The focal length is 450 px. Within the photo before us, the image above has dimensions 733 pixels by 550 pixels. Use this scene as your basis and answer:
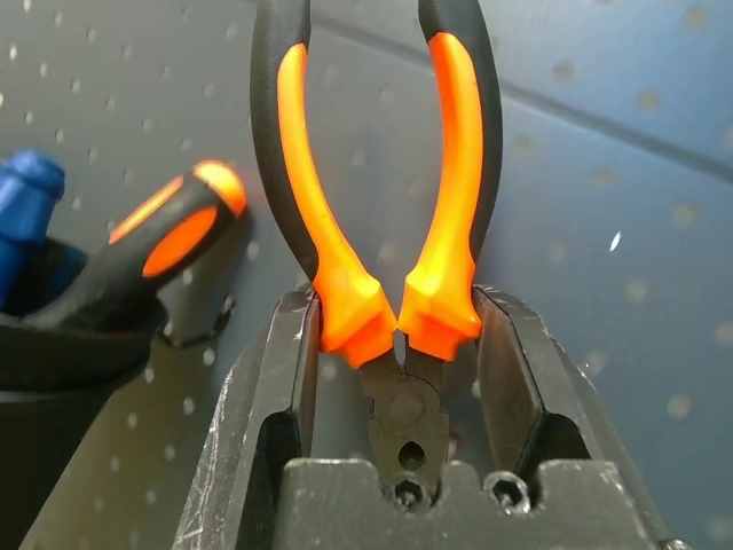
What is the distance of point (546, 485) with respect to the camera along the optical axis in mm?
70

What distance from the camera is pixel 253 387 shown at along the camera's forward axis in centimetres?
9.4

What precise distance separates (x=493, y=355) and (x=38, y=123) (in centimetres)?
23.8

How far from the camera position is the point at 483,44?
0.111m

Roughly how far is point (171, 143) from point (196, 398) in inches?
4.25

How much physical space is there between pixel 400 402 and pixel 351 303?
34 millimetres

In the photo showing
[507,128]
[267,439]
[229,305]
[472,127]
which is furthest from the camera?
[229,305]

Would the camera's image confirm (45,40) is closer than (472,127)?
No

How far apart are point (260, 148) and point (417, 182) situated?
58 mm

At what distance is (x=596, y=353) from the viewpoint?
132 mm

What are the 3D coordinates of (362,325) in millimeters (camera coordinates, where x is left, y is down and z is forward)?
(-1, 14, 126)

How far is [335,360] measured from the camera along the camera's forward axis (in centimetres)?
16.8

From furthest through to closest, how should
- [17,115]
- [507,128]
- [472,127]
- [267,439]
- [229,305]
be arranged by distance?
[17,115], [229,305], [507,128], [472,127], [267,439]

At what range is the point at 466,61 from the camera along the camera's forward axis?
110 mm

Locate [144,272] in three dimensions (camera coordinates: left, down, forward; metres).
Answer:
(0.070, -0.001, 0.147)

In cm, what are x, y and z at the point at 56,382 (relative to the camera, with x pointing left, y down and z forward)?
(7.3, 2.6, 10.9)

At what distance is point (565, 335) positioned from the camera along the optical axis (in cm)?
13.6

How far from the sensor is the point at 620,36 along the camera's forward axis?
131 mm

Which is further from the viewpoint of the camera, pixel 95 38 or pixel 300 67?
pixel 95 38

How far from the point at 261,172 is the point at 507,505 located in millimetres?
94

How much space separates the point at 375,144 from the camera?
0.158 metres

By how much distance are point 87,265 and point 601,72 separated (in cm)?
17.0

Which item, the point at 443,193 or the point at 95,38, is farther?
the point at 95,38
